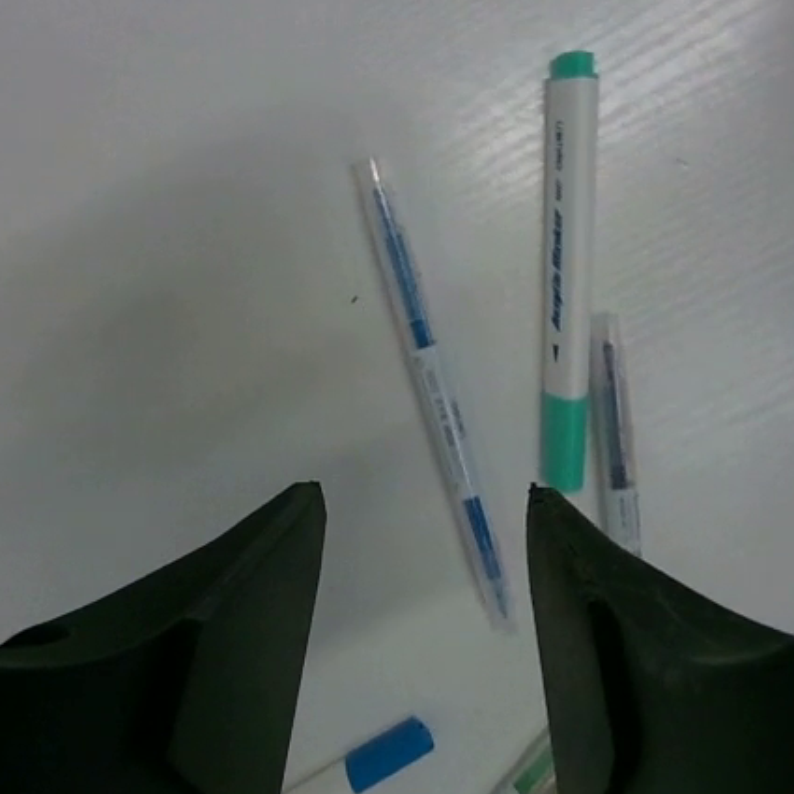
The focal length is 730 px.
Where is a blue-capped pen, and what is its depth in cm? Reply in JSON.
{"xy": [397, 262], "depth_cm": 20.6}
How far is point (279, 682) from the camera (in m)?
0.113
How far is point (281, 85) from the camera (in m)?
0.191
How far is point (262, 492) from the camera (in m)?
0.224
